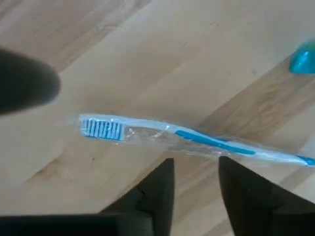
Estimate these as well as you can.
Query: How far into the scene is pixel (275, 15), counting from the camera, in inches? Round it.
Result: 6 in
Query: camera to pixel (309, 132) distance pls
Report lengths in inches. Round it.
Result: 6 in
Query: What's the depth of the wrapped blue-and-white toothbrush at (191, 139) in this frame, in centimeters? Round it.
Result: 16 cm
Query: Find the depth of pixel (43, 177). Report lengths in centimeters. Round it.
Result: 17 cm
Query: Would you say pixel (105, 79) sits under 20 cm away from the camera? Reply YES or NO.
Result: YES
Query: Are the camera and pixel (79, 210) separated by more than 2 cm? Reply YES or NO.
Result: YES
